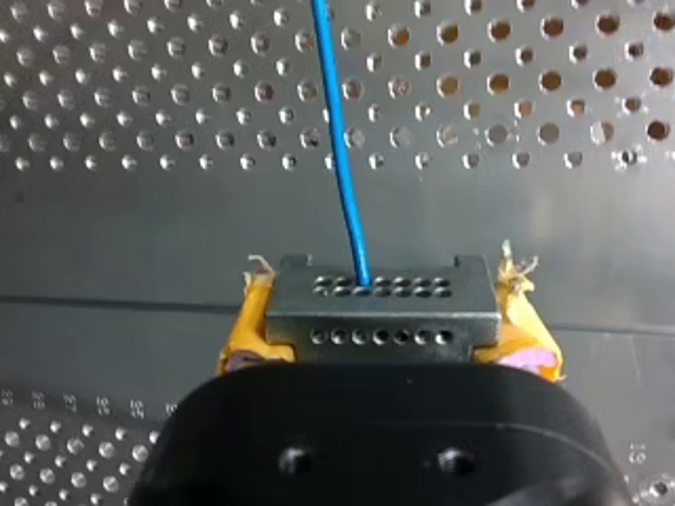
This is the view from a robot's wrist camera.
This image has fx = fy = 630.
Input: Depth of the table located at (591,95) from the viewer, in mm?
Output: 241 mm
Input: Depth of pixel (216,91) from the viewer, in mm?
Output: 288 mm
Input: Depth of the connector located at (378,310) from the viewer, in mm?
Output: 116 mm
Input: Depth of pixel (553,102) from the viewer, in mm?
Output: 245 mm
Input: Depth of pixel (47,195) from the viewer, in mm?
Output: 322 mm
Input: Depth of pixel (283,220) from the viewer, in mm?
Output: 288 mm
